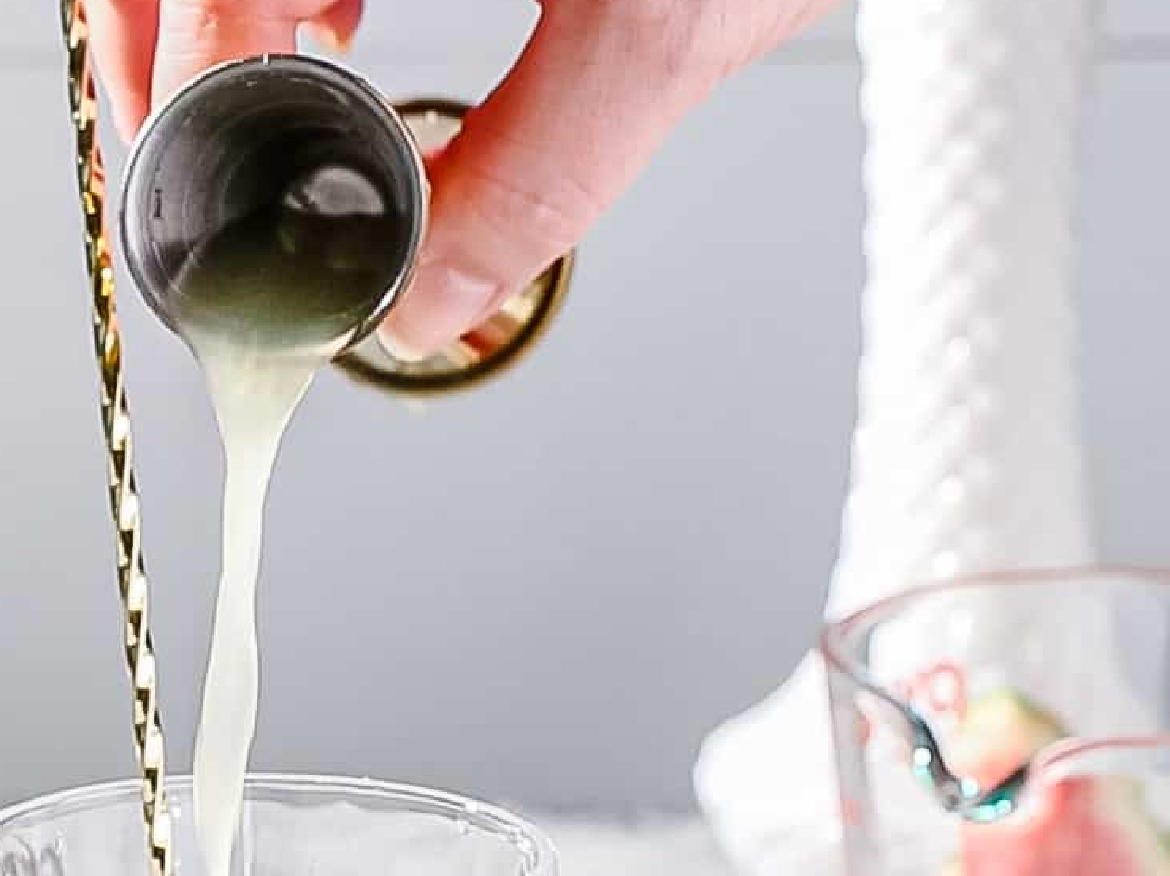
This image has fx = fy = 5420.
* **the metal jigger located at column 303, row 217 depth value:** 0.705 metres
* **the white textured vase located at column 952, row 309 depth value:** 0.959 metres
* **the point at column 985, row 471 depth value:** 0.960 metres
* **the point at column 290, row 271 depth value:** 0.713 metres
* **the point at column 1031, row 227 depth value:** 0.960 metres
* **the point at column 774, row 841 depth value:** 1.007 metres
